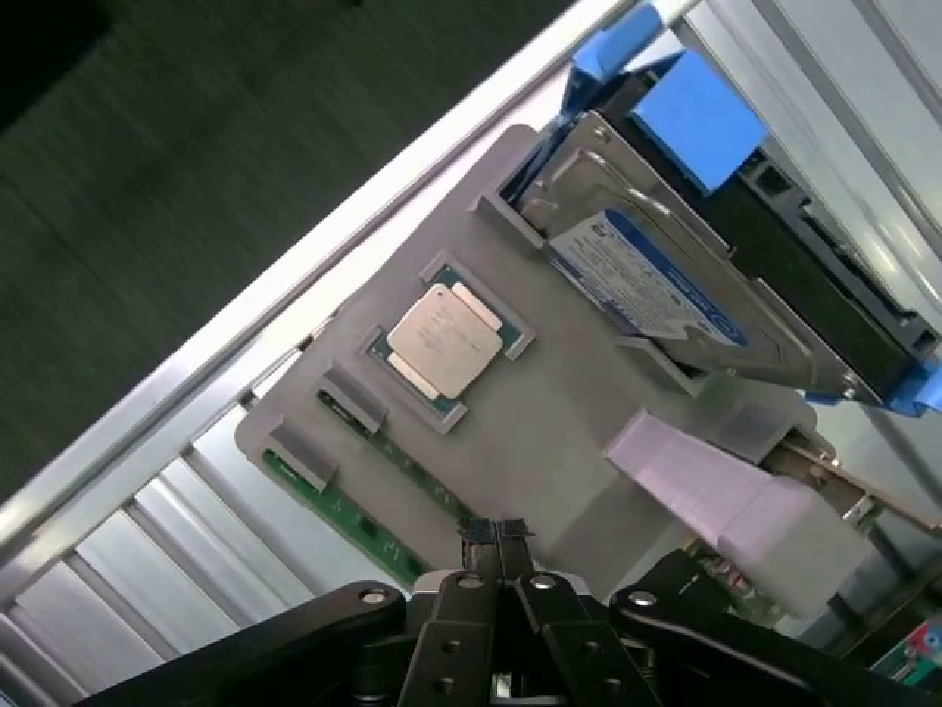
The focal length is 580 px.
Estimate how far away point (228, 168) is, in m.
1.082
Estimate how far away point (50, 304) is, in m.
1.076
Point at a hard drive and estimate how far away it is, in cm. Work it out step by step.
Location: (727, 276)
Opposite edges: (573, 126), (853, 398)
Size in pixels = √((853 - 573)² + (398 - 126)²) = 390 px
Real size ≈ 10.0 cm
Depth = focal length × real size / size in pixels = 580 × 10.0 / 390 = 14.9 cm
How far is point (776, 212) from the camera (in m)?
0.134
